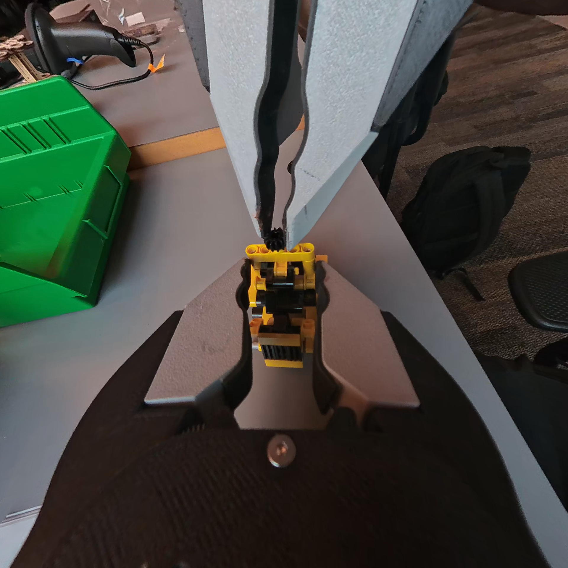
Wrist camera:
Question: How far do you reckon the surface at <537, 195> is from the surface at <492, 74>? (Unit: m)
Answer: It's about 1.189 m.

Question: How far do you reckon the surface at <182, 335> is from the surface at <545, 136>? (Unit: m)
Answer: It's about 2.036 m.

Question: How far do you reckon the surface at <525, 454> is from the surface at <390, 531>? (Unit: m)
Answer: It's about 0.145 m.

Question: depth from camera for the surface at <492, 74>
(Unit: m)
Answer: Roughly 1.636 m from the viewpoint.

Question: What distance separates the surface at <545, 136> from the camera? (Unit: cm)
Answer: It's roughly 127.7 cm from the lens.

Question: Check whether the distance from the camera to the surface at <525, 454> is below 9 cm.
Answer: No

